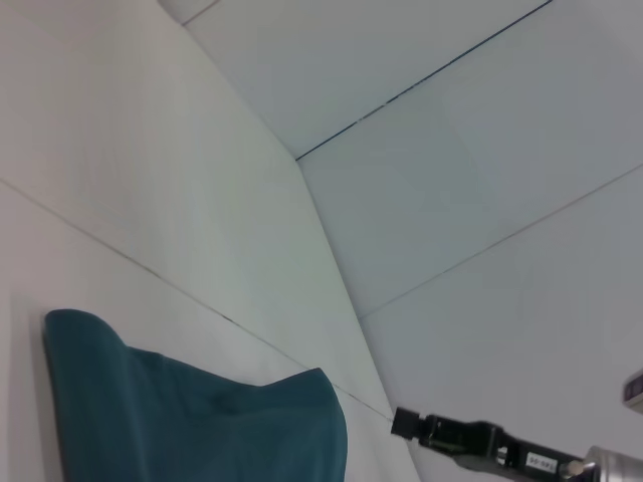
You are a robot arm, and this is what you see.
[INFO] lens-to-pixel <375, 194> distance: 112.7cm
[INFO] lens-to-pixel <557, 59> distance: 106.4cm
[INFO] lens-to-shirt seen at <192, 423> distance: 42.1cm
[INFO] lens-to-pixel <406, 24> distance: 106.8cm
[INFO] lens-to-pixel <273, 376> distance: 58.9cm
